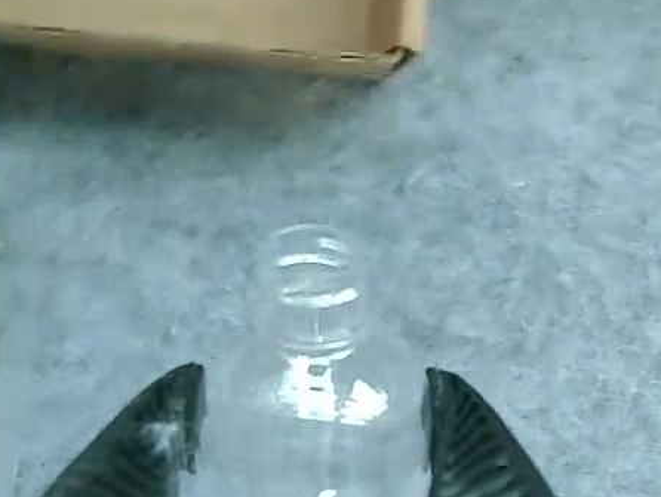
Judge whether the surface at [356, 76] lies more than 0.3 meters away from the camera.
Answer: no
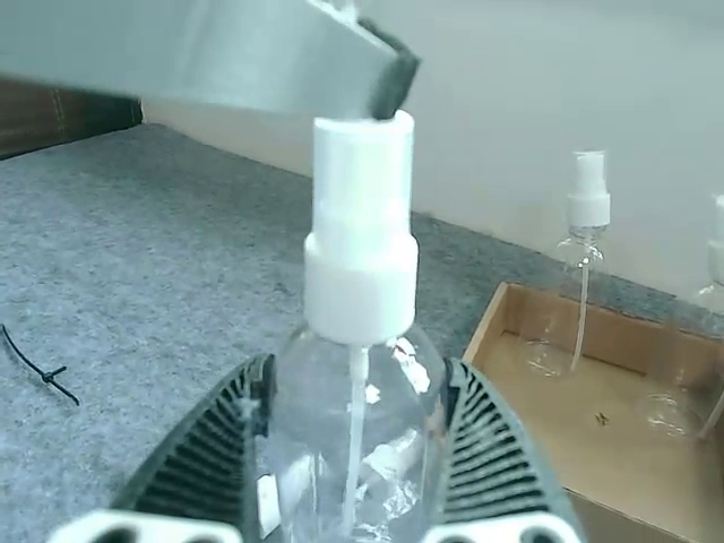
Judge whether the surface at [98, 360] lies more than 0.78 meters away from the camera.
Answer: no
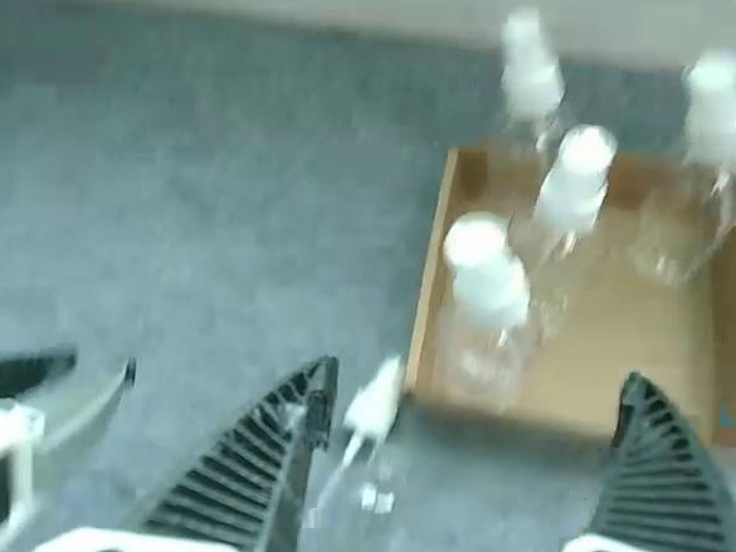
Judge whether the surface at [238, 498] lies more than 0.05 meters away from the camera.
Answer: yes
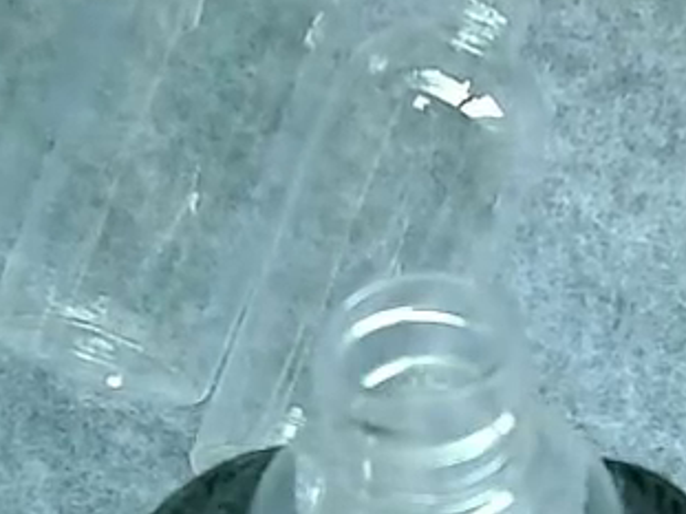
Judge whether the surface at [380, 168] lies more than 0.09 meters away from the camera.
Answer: yes
